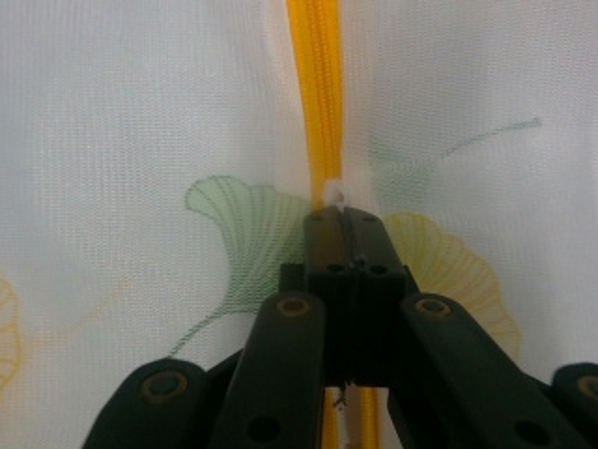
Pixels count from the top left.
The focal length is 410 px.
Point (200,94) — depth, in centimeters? ~11.8cm.
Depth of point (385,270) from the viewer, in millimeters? ~80mm.
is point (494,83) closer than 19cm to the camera Yep.
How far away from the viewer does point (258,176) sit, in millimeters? ~104mm.
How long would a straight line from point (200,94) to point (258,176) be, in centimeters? ~3.4cm.
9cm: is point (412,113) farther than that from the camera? Yep.
